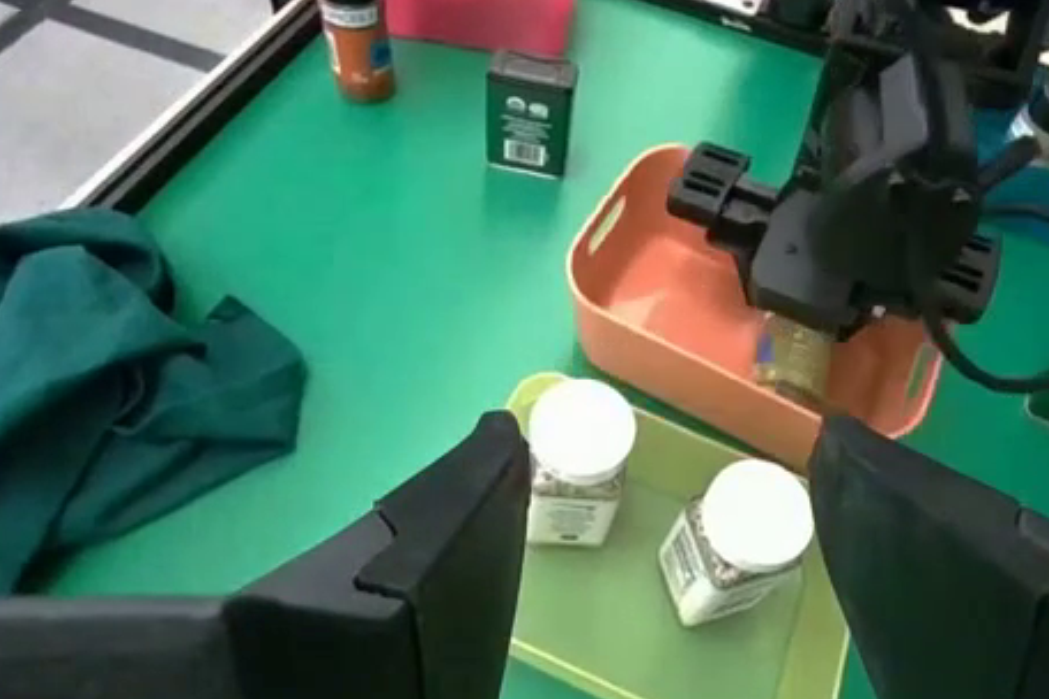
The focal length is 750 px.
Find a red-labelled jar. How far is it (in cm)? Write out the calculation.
Location: (348, 28)
Endpoints: (324, 25), (381, 17)
Size in the image = √((381 - 324)² + (25 - 17)²) = 58 px
Physical size ≈ 4.0 cm
Depth = focal length × physical size / size in the image = 750 × 4.0 / 58 = 51.7 cm
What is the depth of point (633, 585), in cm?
39.4
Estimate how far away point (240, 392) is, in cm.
40.5
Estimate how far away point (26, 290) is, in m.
0.372
